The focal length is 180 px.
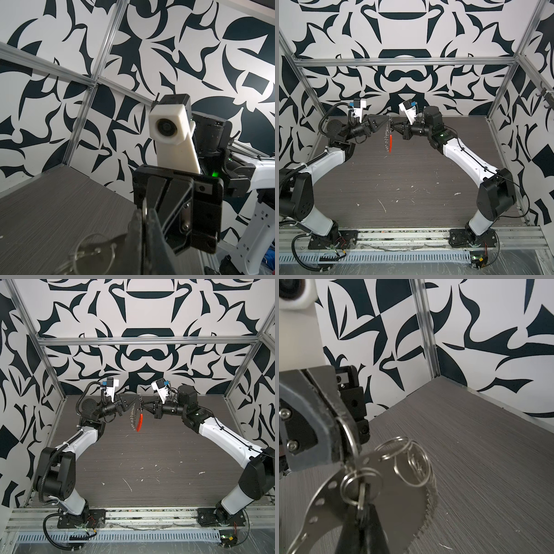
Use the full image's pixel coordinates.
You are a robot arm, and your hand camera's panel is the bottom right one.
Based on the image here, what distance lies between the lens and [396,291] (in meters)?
0.597

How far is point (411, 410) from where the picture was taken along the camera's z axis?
0.669 metres

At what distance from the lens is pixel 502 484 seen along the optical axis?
0.446 metres

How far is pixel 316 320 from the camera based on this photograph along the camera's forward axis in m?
0.123

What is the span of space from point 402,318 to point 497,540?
620mm

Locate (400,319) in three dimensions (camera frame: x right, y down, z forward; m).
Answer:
(-0.059, -0.321, 0.649)

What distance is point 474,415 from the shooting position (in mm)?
593

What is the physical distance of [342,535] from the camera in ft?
0.221

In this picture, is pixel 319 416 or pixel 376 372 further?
pixel 376 372

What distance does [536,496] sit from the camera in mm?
423

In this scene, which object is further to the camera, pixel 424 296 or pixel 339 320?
pixel 424 296

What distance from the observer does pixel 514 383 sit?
57.2 centimetres

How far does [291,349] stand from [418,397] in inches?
23.69

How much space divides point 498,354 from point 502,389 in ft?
0.332

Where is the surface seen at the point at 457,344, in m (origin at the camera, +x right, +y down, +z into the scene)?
(0.125, -0.222, 0.653)

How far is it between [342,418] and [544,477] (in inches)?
18.54

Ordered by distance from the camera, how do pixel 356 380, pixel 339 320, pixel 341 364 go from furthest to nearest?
pixel 341 364 → pixel 339 320 → pixel 356 380
